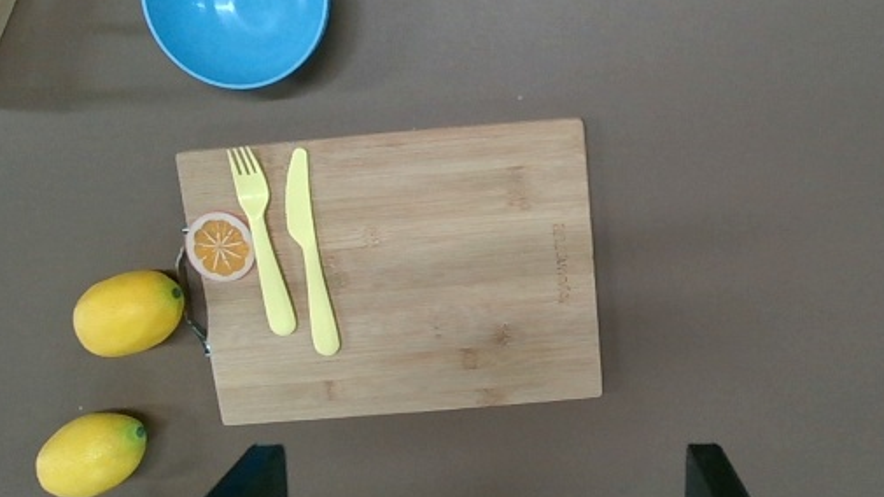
In the approach direction, what's the distance between the fingertips and the cutting board located at column 452, row 230 in centimetres? No need to be exact. Around 39 cm to go.
Move the jaws to point at the cutting board located at column 452, row 230: how far each way in centimetres? No need to be exact. Translate 5 cm to the left and 1 cm up.
